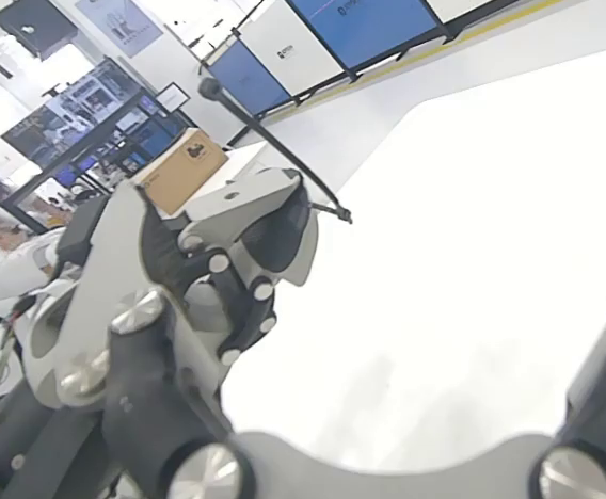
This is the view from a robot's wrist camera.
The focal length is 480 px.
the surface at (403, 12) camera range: 2894 millimeters
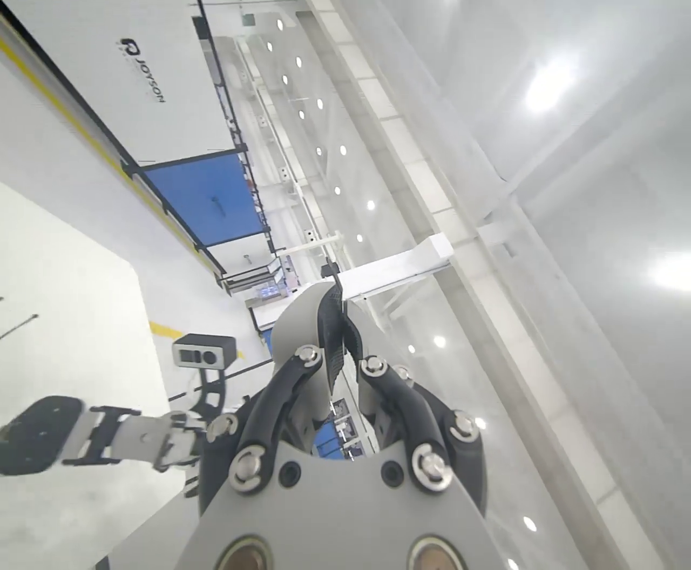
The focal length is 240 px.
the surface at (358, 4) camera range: 4076 millimeters
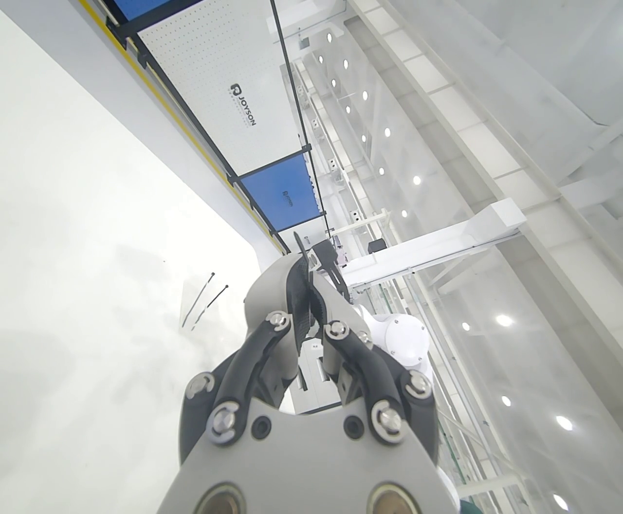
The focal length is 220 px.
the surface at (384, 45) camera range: 3932 millimeters
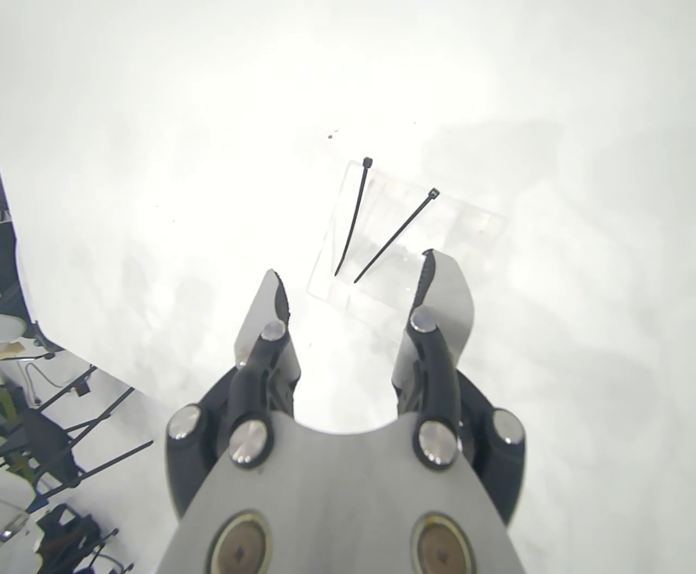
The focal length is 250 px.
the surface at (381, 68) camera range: 154 millimeters
